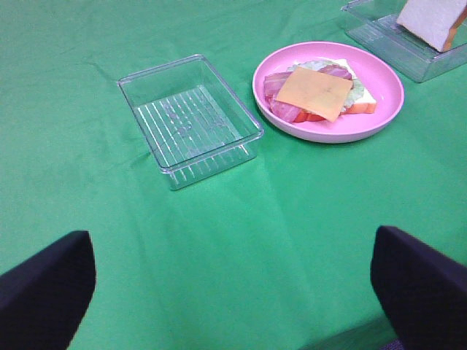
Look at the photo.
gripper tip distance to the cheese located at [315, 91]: 42.2 cm
